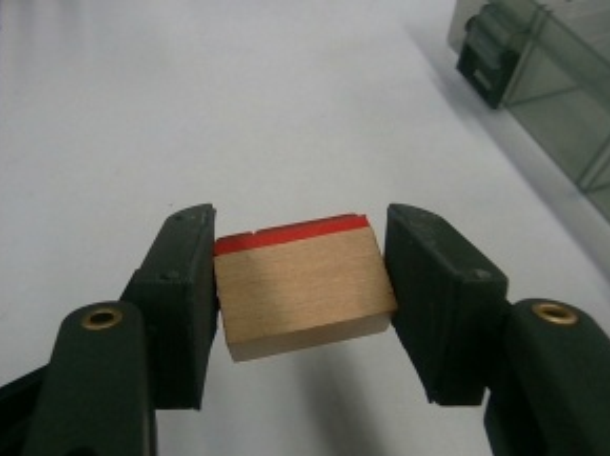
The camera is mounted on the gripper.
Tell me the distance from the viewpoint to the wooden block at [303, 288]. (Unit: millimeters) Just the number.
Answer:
88
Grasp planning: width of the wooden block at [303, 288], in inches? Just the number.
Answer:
1.3
